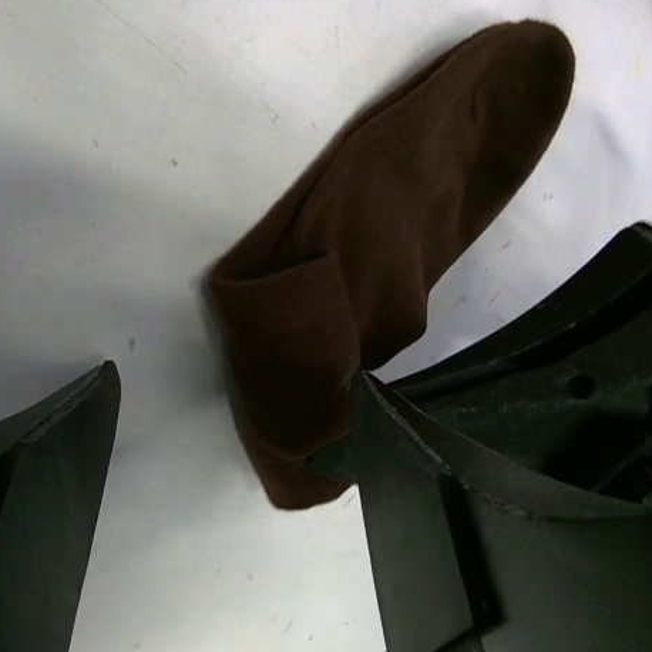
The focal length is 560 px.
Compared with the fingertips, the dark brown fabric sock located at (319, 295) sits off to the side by 1 inch to the right.
